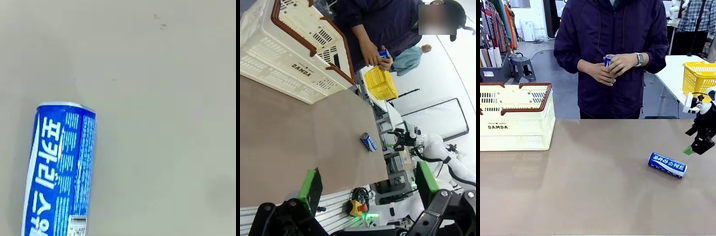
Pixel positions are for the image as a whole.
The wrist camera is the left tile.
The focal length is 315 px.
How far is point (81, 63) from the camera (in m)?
0.296
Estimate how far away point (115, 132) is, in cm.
29.4
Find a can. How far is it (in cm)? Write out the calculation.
Pixel: (58, 190)
Opposite edges: (26, 185), (89, 192)
Size in the image = √((89 - 26)² + (192 - 185)²) = 63 px
Physical size ≈ 4.8 cm
Depth = focal length × physical size / size in the image = 315 × 4.8 / 63 = 24.0 cm
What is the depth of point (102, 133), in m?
0.291
